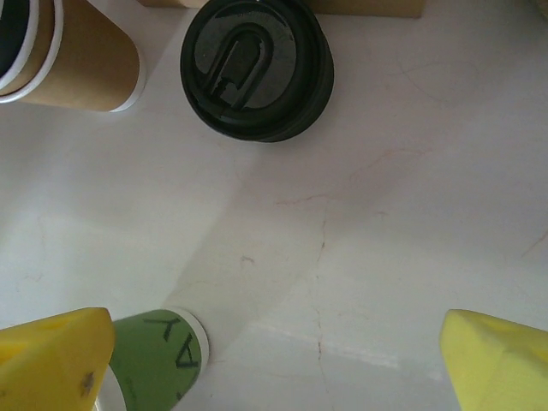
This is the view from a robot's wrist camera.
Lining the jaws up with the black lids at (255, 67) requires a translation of 1.2 centimetres left and 5.7 centimetres up.
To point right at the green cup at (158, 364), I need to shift 6.9 centimetres left and 10.1 centimetres down.
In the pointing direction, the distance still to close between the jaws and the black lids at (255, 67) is 13.4 centimetres.
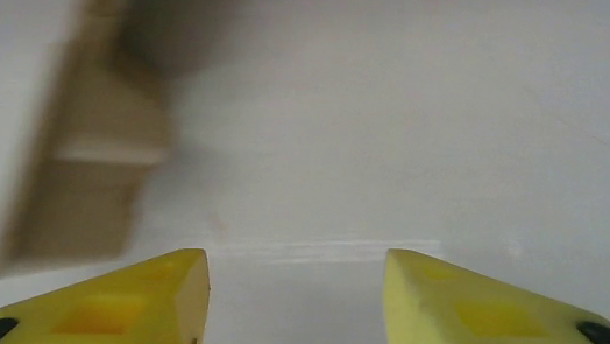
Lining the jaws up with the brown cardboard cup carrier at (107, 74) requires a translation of 6.0 centimetres left and 1.6 centimetres up.
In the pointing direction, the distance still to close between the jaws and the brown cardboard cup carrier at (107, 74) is 6.6 centimetres.
